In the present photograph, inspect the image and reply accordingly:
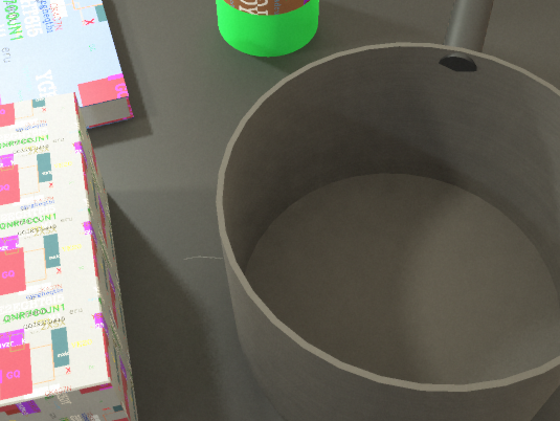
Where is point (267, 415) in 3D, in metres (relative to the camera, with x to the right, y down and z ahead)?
(-0.007, 0.112, 0.442)

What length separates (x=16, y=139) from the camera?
1.409 feet

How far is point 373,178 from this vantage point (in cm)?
52.6

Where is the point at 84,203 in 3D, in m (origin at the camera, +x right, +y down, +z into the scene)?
(-0.098, -0.003, 0.406)

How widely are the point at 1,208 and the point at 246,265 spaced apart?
148 millimetres

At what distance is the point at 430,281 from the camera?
0.483 metres

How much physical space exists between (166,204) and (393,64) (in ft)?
0.563

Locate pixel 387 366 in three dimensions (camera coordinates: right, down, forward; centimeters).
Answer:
(6.0, 8.7, 45.3)

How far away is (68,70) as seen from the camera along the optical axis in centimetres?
55.6

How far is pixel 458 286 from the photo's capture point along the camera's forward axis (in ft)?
1.578

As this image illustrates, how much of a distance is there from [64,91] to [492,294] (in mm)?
307

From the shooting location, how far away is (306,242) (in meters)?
0.499

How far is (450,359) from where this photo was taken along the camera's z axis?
455 mm

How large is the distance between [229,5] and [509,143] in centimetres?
22.2

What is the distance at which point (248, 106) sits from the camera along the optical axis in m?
0.567

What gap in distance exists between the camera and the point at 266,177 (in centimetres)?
46.6
